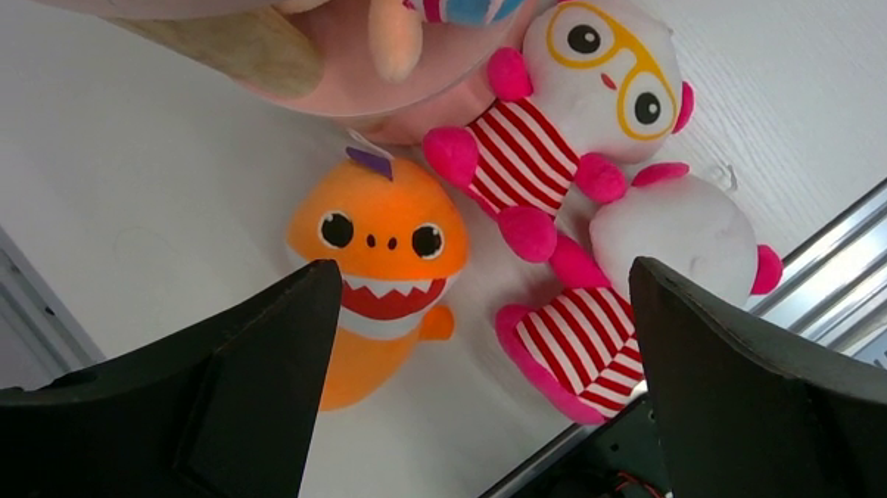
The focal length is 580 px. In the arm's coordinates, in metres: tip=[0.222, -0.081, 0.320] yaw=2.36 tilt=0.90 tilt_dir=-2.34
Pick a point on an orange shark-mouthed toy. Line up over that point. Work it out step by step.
Orange shark-mouthed toy: at (377, 217)
Where the gripper would land: (495, 236)
Error right in the image ≈ -0.071 m
Error up in the image ≈ 0.015 m
Image right, in the arm's axes = (cos(yaw), sin(yaw)) = (cos(2.36), sin(2.36)) = (-0.710, 0.704)
Image up, in the arm's axes = (-sin(yaw), cos(yaw)) = (-0.704, -0.710)
Move = error right × image right + error up × image up = -0.071 × (-0.710, 0.704) + 0.015 × (-0.704, -0.710) = (0.040, -0.061) m
Target = tip + move = (0.222, -0.081) + (0.040, -0.061) = (0.262, -0.142) m
Length of the move = √(0.040² + (-0.061)²) = 0.073 m
Lined up before moving (within 0.02 m)? 0.073 ≥ 0.02, so no
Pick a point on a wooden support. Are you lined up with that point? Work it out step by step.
Wooden support: at (254, 47)
Where the gripper would land: (495, 236)
Error right in the image ≈ -0.077 m
Error up in the image ≈ 0.072 m
Image right, in the arm's axes = (cos(yaw), sin(yaw)) = (cos(2.36), sin(2.36)) = (-0.710, 0.704)
Image up, in the arm's axes = (-sin(yaw), cos(yaw)) = (-0.704, -0.710)
Move = error right × image right + error up × image up = -0.077 × (-0.710, 0.704) + 0.072 × (-0.704, -0.710) = (0.004, -0.105) m
Target = tip + move = (0.222, -0.081) + (0.004, -0.105) = (0.226, -0.186) m
Length of the move = √(0.004² + (-0.105)²) = 0.105 m
Lined up (within 0.02 m)? 0.105 ≥ 0.02, so no
